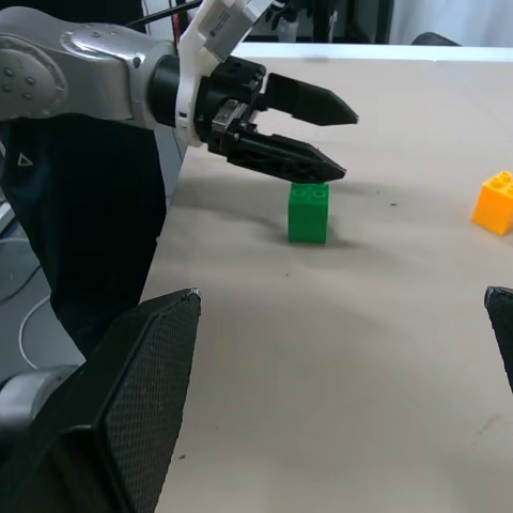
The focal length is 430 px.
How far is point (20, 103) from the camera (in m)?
0.272
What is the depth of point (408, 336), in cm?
26.0
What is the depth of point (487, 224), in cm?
35.1
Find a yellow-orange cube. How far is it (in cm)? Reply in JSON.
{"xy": [502, 204], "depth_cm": 33.5}
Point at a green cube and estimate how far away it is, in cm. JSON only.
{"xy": [307, 213], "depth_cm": 31.7}
